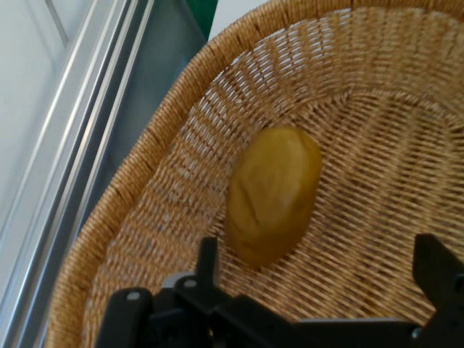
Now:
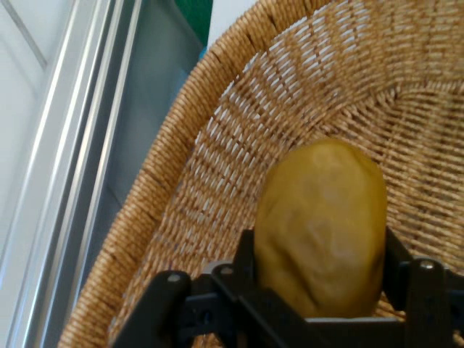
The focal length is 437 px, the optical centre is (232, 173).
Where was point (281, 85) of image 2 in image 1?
[261, 79]
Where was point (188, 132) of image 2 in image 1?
[183, 105]
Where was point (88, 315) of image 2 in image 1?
[95, 230]
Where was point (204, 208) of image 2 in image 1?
[190, 167]
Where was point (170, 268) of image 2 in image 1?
[159, 209]
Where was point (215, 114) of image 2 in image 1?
[206, 94]
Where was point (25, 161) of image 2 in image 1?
[41, 122]
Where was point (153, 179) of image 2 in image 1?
[153, 137]
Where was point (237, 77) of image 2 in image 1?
[226, 68]
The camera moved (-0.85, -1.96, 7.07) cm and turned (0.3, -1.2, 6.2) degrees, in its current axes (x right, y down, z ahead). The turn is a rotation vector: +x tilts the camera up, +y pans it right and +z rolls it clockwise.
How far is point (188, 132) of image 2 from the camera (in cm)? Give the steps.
In image 1: (183, 105)
Lens distortion: small
Without the rotation = (183, 105) rotated by (-0.3, 1.2, -6.2) degrees = (185, 113)
Parallax in y = 113 - 132 = -19 px
Pixels from centre = 113 - 173 = -60 px
Depth = (focal length * move down - pixels from centre * move ahead) / parallax = (437 * (-1.96) - (-60) * 7.07) / (-19) = (-856.52 - (-424.2)) / (-19) = -432.32 / (-19) = 22.8 cm
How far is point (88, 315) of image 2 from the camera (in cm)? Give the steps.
In image 1: (95, 230)
Lens distortion: small
Without the rotation = (95, 230) rotated by (-0.3, 1.2, -6.2) degrees = (112, 246)
Parallax in y = 246 - 315 = -69 px
Pixels from centre = 246 - 173 = 73 px
Depth = (focal length * move down - pixels from centre * move ahead) / parallax = (437 * (-1.96) - 73 * 7.07) / (-69) = (-856.52 - 516.11) / (-69) = -1372.63 / (-69) = 19.9 cm
